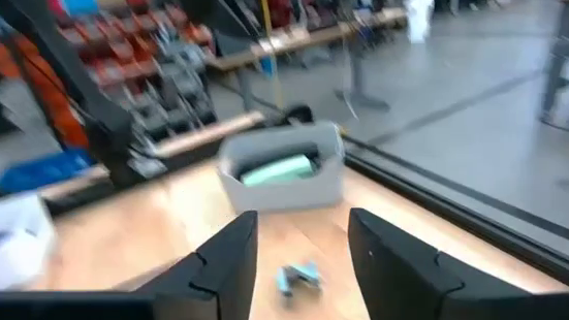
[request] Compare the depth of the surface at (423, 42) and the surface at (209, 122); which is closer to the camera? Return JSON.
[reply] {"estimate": "surface at (209, 122)"}
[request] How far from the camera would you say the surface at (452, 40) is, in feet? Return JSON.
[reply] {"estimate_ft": 15.2}
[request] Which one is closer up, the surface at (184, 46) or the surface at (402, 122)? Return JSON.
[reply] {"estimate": "surface at (184, 46)"}
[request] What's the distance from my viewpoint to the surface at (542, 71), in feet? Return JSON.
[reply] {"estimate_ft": 10.5}
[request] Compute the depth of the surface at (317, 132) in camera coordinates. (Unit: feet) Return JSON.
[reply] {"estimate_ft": 1.9}
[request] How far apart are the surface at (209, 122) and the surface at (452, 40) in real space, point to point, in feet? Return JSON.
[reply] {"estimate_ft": 12.6}
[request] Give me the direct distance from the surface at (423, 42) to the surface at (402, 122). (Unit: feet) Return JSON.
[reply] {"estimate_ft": 8.8}
